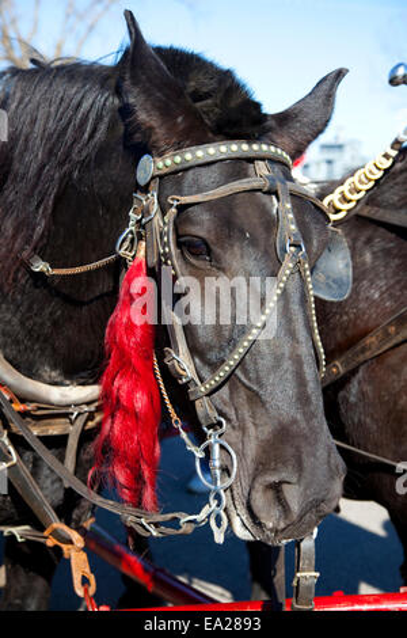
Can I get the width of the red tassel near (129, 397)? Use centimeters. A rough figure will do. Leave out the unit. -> 9
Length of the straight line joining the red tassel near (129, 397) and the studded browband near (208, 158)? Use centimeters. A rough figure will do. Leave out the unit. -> 41
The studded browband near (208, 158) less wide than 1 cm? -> Nope
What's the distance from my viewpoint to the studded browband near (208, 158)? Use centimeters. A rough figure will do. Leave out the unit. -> 121
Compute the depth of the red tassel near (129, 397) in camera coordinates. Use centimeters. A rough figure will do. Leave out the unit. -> 134
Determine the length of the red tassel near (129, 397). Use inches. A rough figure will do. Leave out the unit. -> 17
